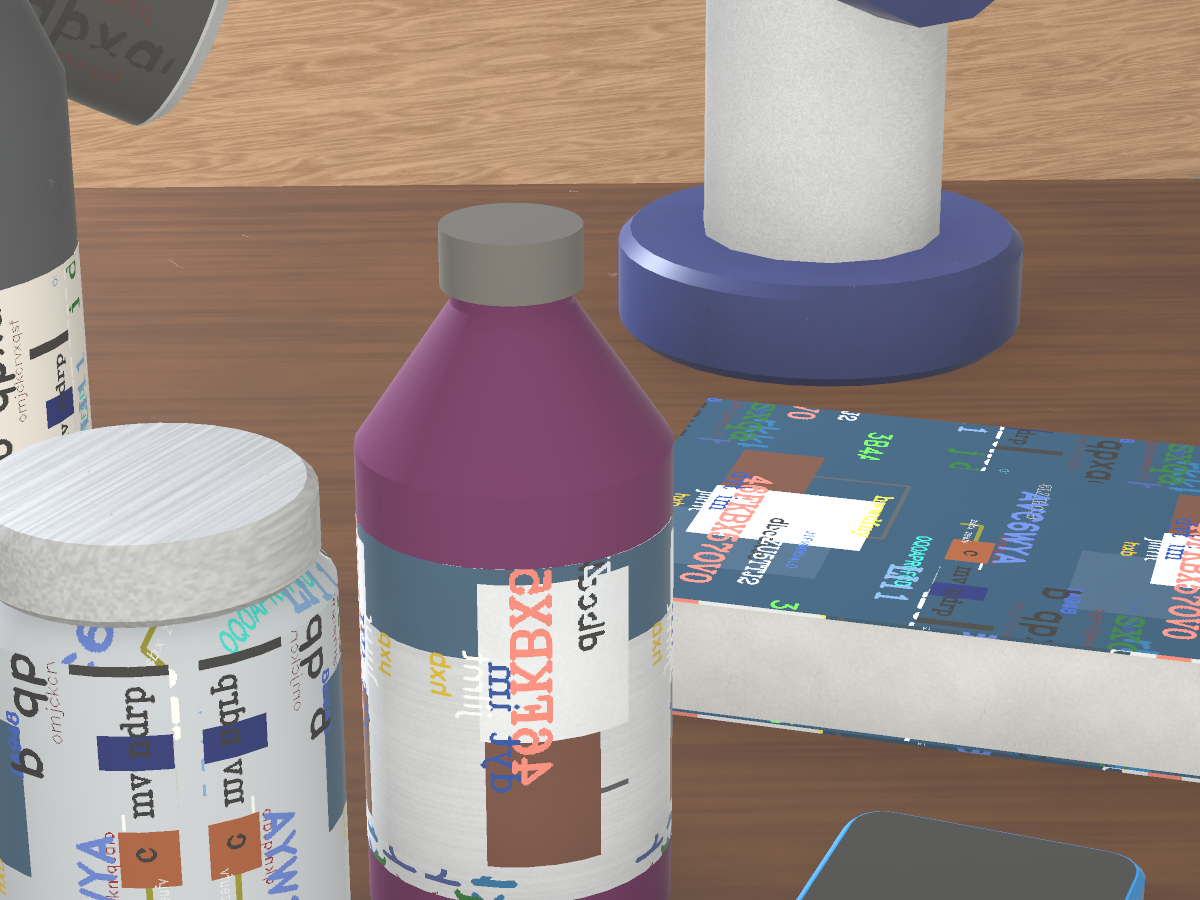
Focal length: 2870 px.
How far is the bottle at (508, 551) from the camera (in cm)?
60.1
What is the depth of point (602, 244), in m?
1.10
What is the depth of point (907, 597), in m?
0.71
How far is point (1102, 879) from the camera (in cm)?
63.3
